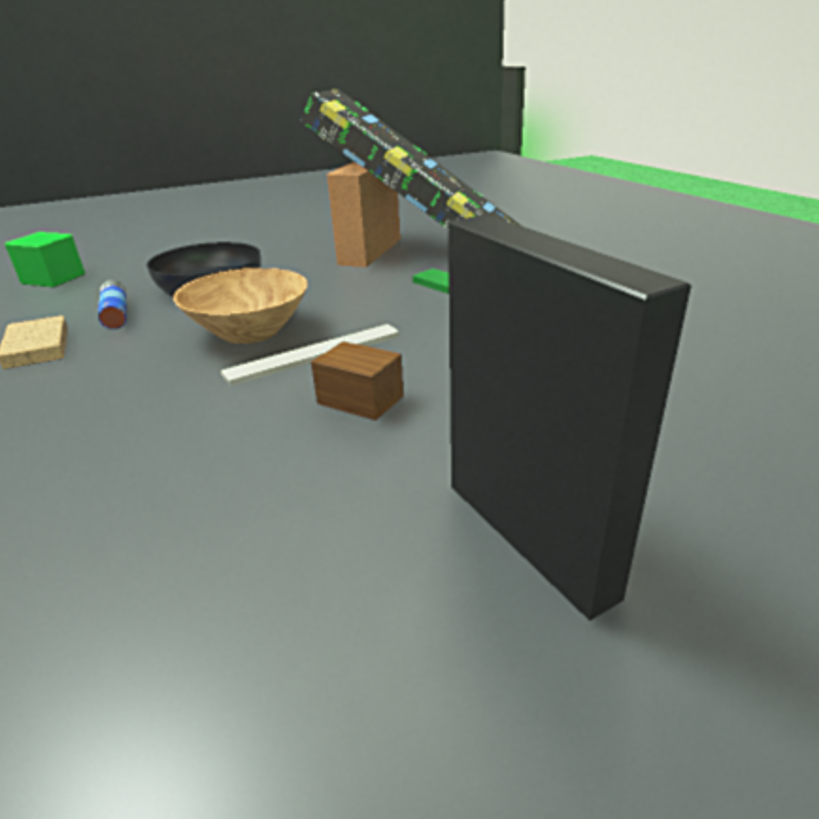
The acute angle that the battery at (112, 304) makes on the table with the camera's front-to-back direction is 19°.
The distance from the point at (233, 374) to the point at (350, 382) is 105 millimeters.
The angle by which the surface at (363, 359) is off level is 0°.
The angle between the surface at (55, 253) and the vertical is 1°.
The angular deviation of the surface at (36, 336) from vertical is 90°.
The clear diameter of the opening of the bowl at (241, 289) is 98 millimeters.
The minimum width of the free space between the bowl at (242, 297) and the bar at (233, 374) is 27 millimeters.
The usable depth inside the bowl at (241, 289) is 33 millimeters.
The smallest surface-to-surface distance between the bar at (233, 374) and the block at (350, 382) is 43 millimeters.
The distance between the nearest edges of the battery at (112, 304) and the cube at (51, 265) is 84 millimeters.
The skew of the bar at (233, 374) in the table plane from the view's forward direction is 60°.
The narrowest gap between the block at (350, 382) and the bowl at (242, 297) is 76 millimeters.
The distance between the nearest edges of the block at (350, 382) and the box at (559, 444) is 82 millimeters.
